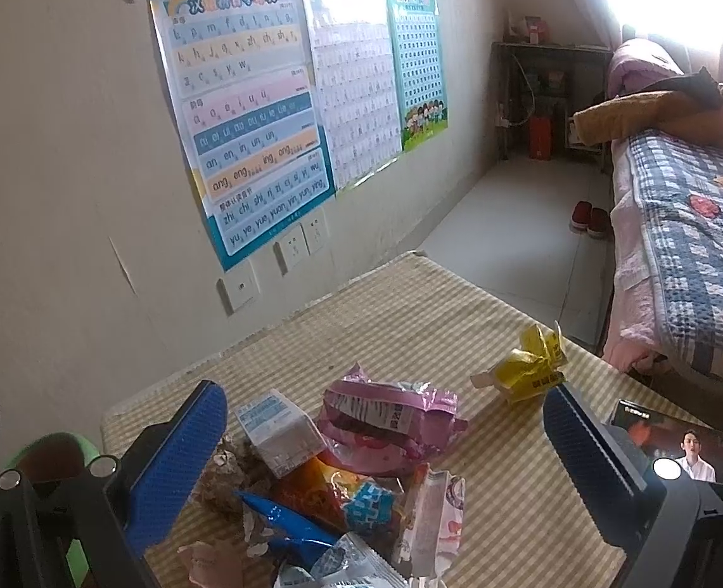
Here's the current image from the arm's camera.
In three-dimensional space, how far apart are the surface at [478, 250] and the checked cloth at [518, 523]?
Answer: 126.5 cm
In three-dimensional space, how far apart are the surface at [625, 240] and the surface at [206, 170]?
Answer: 81.9 cm
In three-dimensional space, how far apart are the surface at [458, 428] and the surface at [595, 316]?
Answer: 96.7 cm
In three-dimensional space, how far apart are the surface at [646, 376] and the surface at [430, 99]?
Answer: 130.0 cm
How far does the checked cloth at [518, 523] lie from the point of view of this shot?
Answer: 26.8 cm
